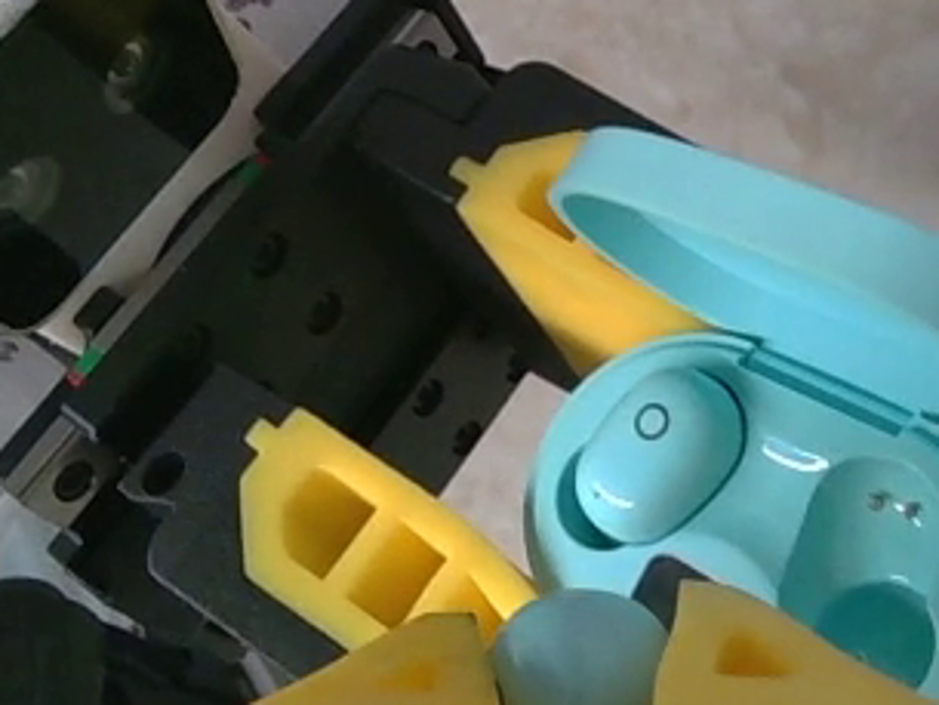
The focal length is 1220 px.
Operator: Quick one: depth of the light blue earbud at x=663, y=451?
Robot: I'd say 4.7 inches.
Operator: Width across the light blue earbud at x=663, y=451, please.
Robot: 0.5 inches or so.
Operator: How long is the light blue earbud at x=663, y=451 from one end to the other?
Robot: 0.8 inches, roughly.
